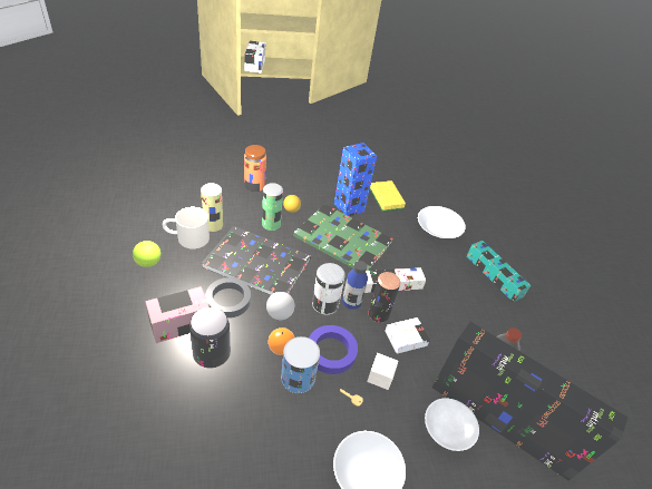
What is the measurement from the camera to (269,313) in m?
1.156

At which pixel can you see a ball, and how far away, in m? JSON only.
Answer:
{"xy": [280, 305], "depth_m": 1.137}

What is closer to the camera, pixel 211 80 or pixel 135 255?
pixel 135 255

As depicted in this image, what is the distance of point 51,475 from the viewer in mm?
883

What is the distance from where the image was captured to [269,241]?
1.344 meters

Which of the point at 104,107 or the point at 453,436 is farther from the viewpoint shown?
the point at 104,107

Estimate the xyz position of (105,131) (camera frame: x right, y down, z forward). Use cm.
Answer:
(-72.7, -37.0, 163.7)

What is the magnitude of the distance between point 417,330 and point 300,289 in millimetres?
308

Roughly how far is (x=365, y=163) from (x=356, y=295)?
38.2cm

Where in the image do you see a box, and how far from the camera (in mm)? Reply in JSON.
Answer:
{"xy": [354, 178], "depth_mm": 1376}

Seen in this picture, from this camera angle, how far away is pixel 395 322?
3.991 ft

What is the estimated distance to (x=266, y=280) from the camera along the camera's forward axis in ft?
4.083

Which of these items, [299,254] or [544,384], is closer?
[544,384]

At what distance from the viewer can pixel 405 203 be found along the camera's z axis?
1515 mm

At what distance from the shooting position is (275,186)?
4.347ft

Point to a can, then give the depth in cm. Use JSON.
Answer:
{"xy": [300, 364], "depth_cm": 97.6}

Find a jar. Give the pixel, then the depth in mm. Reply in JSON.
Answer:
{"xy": [254, 167], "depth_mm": 1438}

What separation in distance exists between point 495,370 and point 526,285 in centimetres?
41.7

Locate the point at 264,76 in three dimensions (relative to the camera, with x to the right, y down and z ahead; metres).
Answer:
(-0.250, -0.685, 2.029)

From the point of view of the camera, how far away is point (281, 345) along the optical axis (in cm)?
107.6

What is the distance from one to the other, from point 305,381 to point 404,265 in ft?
1.581
